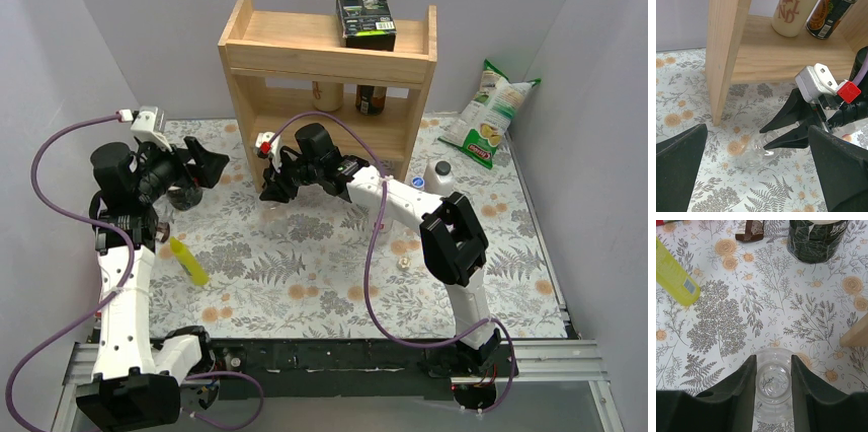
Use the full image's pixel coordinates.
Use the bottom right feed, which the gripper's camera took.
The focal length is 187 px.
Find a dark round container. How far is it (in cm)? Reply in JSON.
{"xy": [816, 236], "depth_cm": 29.8}
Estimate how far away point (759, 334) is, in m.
0.33
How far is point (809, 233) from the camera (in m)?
0.30
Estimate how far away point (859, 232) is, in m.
0.39
